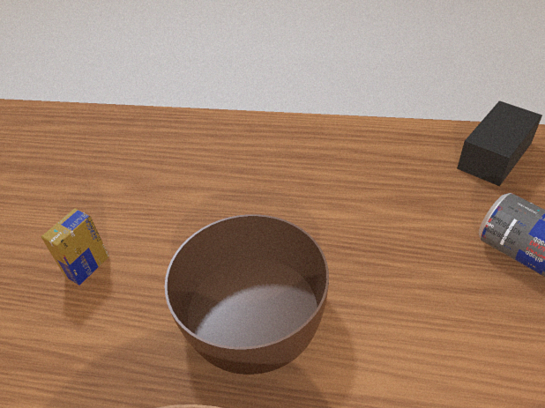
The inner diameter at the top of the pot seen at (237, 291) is 13.4 centimeters.
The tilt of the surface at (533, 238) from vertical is 43°.
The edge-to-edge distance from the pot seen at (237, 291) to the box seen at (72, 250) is 9.7 centimeters.
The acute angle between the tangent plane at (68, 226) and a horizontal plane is 0°.
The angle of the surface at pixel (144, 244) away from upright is 90°.
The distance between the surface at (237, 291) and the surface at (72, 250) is 15.9 centimeters.
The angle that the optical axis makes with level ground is 46°.
